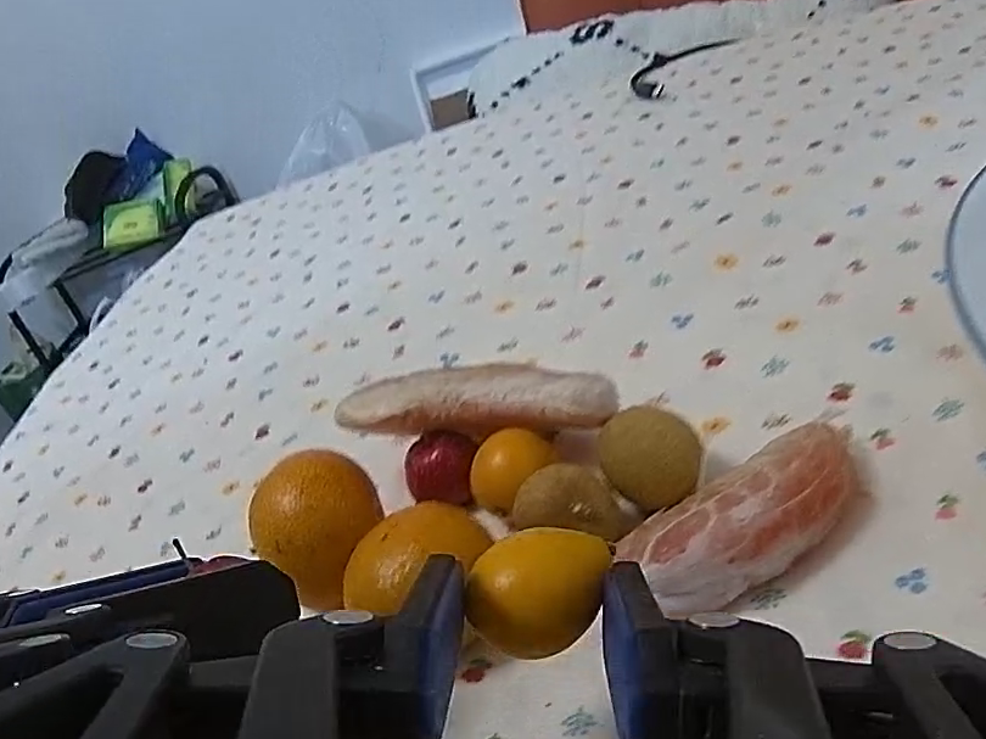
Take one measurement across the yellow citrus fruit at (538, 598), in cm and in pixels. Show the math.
Actual span ≈ 2.0 cm
Opposite edges: (538, 528), (538, 659)
Span in pixels = 659 - 528 = 131 px
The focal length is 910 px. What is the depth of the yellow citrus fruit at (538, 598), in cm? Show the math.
Distance from the camera = focal length × actual span / span in pixels = 910 × 2.0 / 131 = 13.9 cm
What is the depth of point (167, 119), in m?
1.89
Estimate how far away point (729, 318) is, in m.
0.30
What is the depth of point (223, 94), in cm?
185.5
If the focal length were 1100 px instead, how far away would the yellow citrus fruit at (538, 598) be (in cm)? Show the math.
Distance from the camera = focal length × actual span / span in pixels = 1100 × 2.0 / 131 = 16.8 cm
